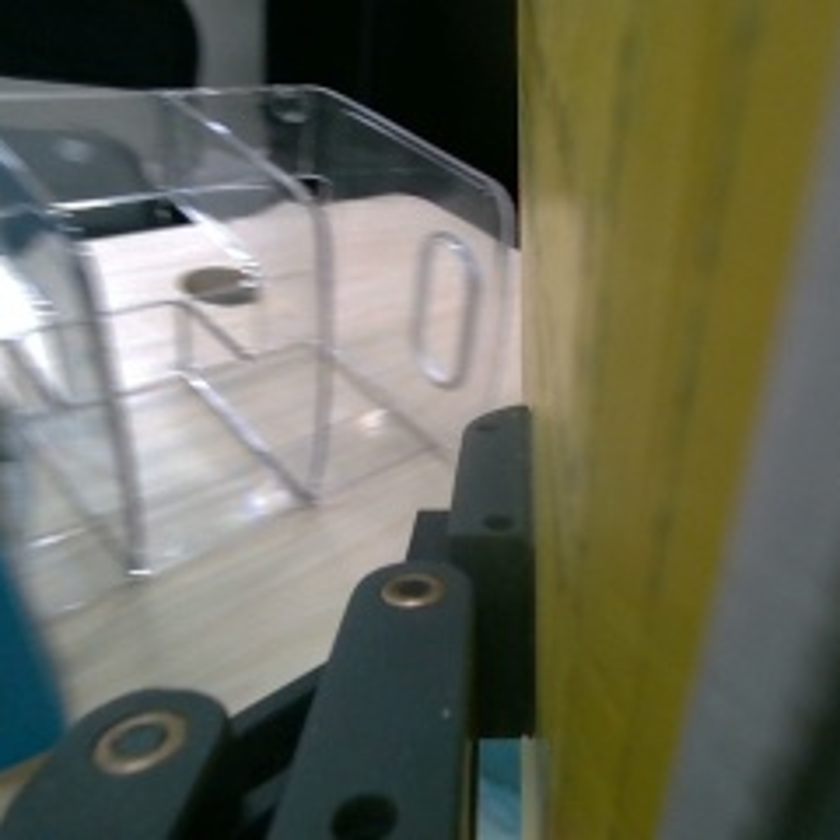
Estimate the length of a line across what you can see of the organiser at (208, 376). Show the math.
True size ~ 19.1 cm
Opposite edges: (198, 94), (289, 507)
Size in pixels = sqrt((289 - 198)**2 + (507 - 94)**2) = 423 px
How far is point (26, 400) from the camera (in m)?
0.359
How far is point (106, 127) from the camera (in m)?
0.312
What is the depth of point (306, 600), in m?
0.308
